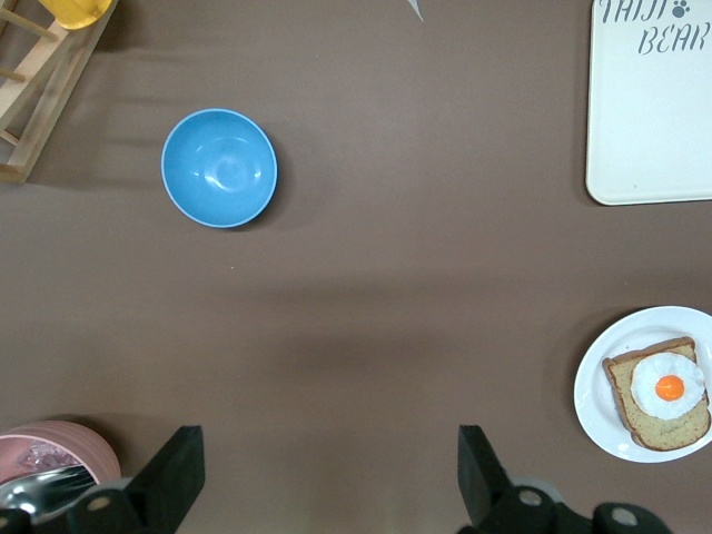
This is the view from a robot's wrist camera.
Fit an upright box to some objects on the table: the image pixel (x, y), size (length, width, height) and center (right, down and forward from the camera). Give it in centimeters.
- blue bowl: [218, 167]; [13.8, 13.6, 3.1]; [-16.7, -12.1, 54.0] cm

